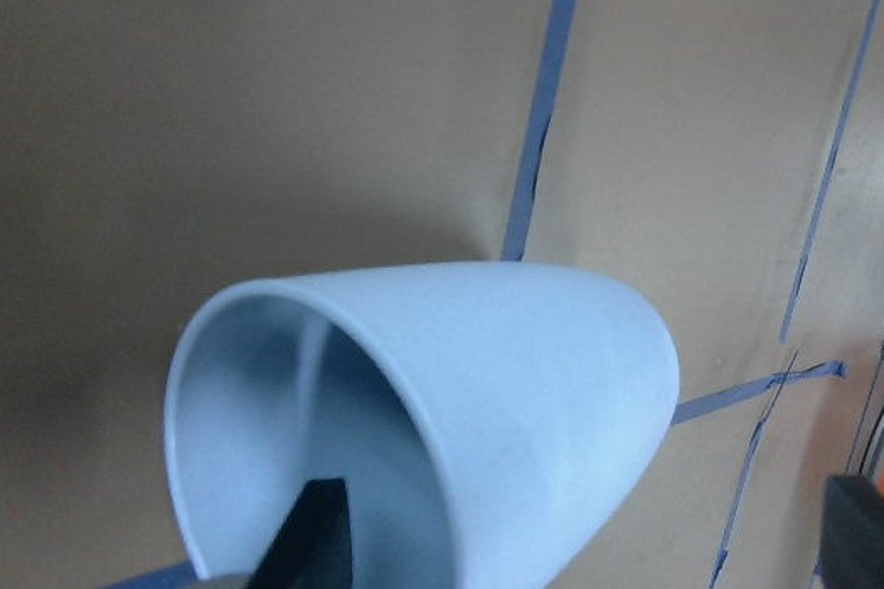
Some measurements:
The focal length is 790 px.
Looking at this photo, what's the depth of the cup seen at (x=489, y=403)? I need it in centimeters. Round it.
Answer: The camera is 13 cm from the cup seen at (x=489, y=403).
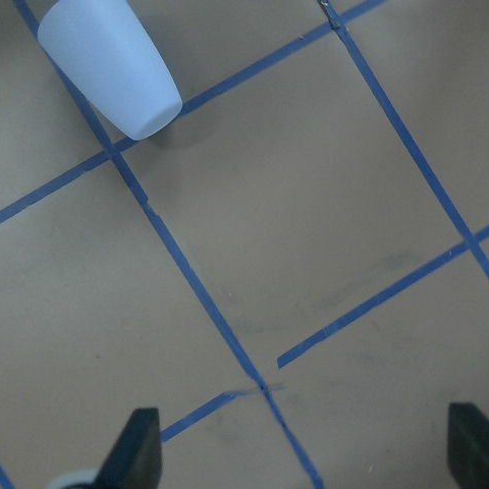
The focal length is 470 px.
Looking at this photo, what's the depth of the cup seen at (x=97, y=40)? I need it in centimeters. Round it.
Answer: The camera is 36 cm from the cup seen at (x=97, y=40).
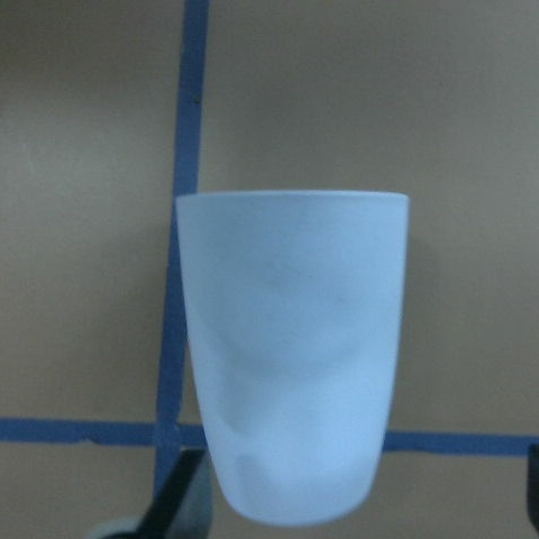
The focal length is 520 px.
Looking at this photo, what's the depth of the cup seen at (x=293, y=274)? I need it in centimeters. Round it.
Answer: The camera is 15 cm from the cup seen at (x=293, y=274).
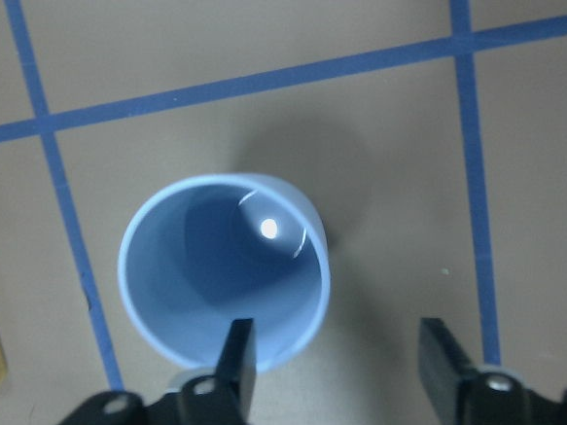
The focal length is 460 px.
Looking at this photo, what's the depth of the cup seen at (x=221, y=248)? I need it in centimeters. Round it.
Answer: The camera is 26 cm from the cup seen at (x=221, y=248).
